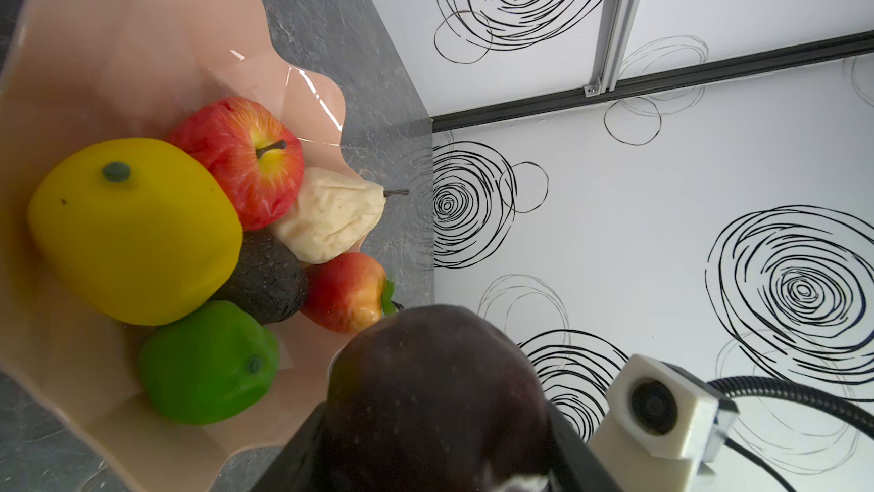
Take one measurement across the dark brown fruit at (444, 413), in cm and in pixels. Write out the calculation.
Real span ≈ 5.2 cm
Edge pixels: (325, 413), (546, 413)
Span in pixels = 546 − 325 = 221 px
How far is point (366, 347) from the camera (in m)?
0.085
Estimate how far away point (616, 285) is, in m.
0.691
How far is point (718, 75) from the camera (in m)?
0.744
